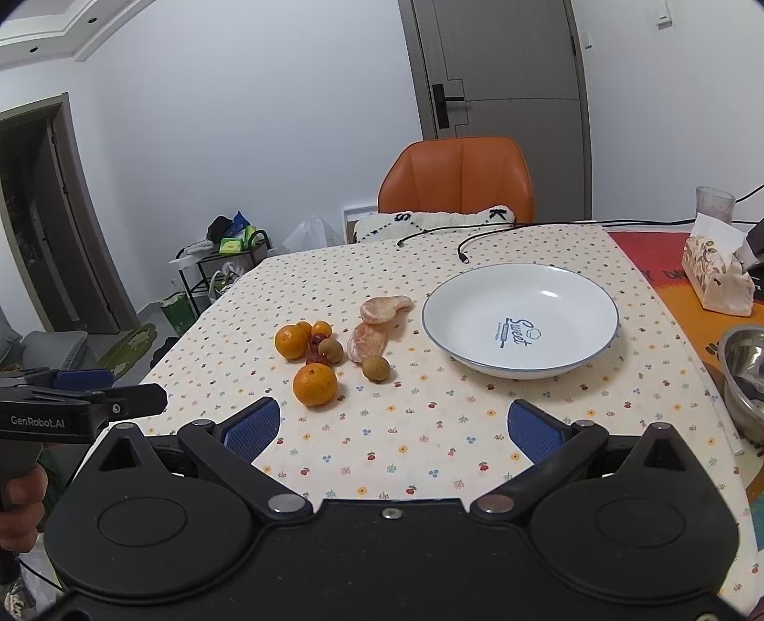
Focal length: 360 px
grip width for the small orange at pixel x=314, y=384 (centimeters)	4.3
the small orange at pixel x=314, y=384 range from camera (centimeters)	32.1
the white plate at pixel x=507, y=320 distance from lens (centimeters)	39.0
